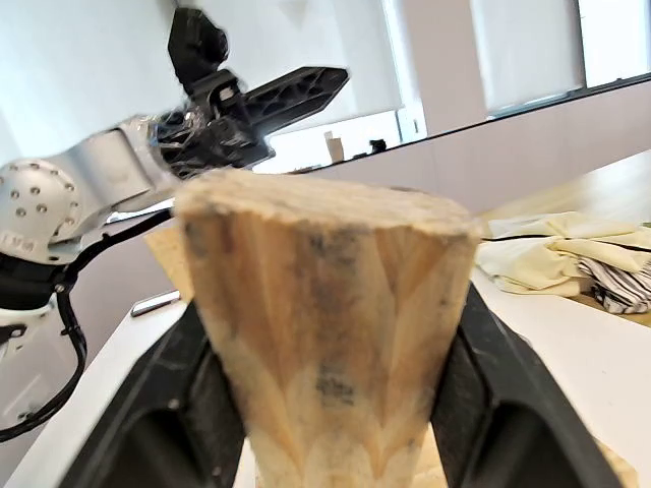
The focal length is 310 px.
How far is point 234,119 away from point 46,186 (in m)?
0.133

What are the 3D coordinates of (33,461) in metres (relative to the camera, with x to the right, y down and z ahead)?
(-0.373, 0.258, 0.374)

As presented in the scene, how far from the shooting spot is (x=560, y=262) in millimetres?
410

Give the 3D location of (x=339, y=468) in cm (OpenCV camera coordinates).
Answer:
(0.1, 4.9, 7.1)

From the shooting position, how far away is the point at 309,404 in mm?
62

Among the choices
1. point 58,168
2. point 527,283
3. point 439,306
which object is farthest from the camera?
point 527,283

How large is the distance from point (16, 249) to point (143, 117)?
0.408 feet

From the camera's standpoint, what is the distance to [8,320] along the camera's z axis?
217mm

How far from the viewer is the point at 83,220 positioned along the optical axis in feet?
0.719

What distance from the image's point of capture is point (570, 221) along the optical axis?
474 mm

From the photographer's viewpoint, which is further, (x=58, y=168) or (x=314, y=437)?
(x=58, y=168)

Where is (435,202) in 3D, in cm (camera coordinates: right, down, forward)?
(2.1, -1.0, 6.2)

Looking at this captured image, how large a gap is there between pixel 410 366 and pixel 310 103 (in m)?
0.196

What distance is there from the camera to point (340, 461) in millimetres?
70

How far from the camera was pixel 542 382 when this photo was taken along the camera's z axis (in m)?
0.054

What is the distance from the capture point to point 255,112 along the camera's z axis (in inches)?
8.32

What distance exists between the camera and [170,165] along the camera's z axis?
22.1 centimetres

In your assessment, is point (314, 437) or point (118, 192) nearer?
point (314, 437)

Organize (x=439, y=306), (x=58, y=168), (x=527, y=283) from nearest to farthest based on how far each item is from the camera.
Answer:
1. (x=439, y=306)
2. (x=58, y=168)
3. (x=527, y=283)

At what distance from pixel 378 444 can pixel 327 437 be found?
0.038ft

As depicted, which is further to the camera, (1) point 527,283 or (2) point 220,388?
(1) point 527,283

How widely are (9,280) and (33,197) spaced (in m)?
0.062

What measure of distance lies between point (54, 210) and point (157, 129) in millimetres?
89
